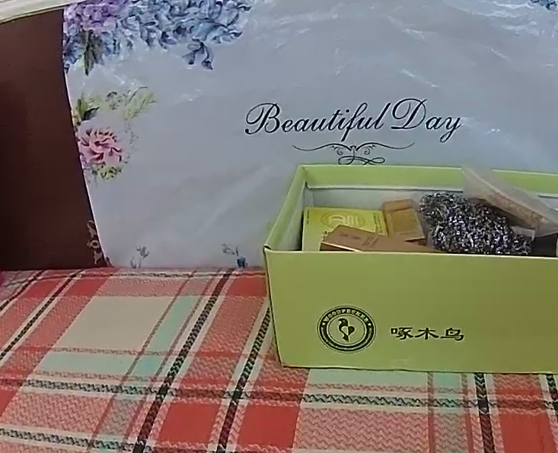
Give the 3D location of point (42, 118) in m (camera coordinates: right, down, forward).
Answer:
(-0.221, -0.109, 0.493)

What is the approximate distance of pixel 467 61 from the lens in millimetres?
420

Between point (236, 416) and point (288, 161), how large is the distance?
8.94 inches

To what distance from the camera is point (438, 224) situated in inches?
14.82

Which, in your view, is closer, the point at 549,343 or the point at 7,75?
the point at 549,343

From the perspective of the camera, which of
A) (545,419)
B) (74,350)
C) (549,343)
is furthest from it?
(74,350)

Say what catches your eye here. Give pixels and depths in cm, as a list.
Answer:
- light green cardboard box (480, 318): 32.8 cm
- floral board (355, 120): 45.4 cm

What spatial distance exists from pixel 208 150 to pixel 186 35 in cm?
10.1

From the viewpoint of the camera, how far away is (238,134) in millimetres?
473

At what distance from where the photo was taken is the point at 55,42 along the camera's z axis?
46.4 centimetres

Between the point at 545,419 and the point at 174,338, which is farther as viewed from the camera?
the point at 174,338

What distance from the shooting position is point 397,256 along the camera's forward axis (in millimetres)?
320

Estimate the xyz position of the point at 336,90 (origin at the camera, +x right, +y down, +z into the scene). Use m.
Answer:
(0.043, -0.111, 0.447)

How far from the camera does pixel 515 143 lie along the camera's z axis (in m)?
0.437

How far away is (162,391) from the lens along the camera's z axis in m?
0.358

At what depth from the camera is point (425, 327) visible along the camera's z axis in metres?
0.338

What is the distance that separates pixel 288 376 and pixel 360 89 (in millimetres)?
232

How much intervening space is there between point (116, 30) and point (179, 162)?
13.1 cm
